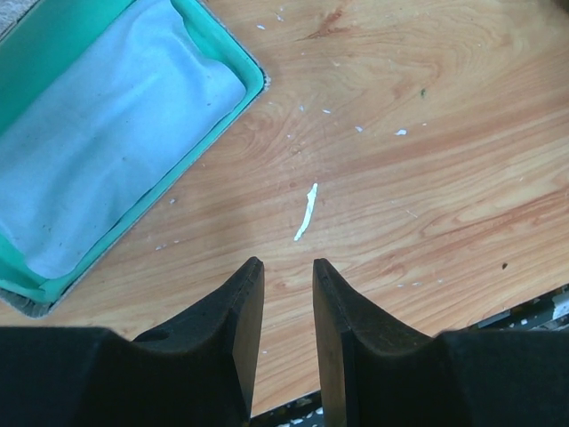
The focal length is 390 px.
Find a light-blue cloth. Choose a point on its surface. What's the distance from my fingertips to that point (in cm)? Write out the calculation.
Where the fingertips would meet: at (285, 265), depth ~ 14.9 cm
Light-blue cloth: at (138, 100), depth ~ 18.1 cm
Forward = object depth - fingertip depth = 18.1 - 14.9 = 3.2 cm
Right of the fingertips ~ -7.0 cm
Down from the fingertips ~ -7.4 cm
Distance = sqrt(forward**2 + right**2 + down**2) = sqrt(3.2**2 + (-7.0)**2 + (-7.4)**2) = 10.7 cm
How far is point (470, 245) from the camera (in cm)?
24.5
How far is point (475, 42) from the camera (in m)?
0.222
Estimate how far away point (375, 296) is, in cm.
23.6
